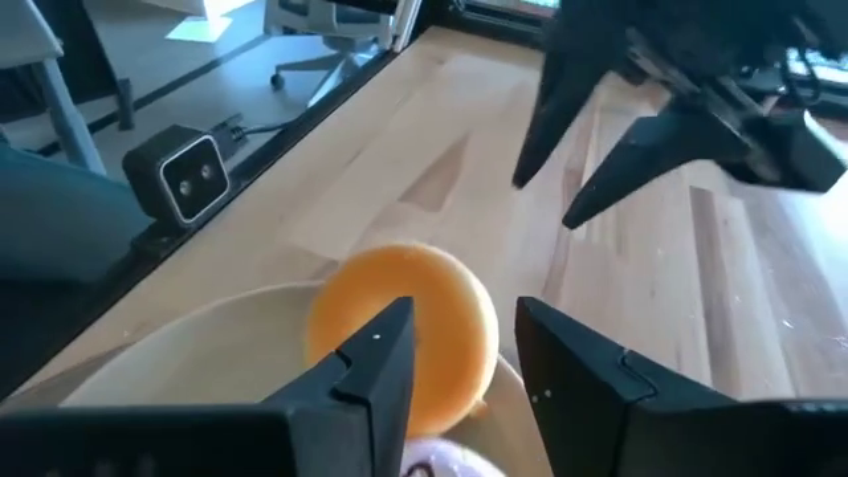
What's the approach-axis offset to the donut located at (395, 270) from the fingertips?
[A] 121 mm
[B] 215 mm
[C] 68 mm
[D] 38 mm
C
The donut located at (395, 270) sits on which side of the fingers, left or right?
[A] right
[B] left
B
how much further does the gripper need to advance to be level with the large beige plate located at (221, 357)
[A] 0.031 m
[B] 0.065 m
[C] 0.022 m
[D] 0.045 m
B
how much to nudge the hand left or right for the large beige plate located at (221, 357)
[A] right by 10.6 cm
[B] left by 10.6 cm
B
